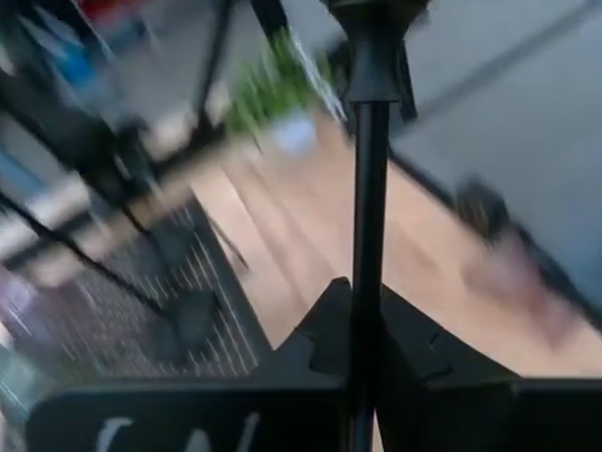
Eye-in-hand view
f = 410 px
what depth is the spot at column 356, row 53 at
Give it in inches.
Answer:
3
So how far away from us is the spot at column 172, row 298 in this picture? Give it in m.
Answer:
0.35
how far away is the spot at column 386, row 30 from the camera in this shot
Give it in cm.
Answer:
7
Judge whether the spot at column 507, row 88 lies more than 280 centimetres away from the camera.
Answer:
nope
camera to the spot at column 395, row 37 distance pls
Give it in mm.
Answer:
74
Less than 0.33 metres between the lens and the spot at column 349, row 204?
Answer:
nope
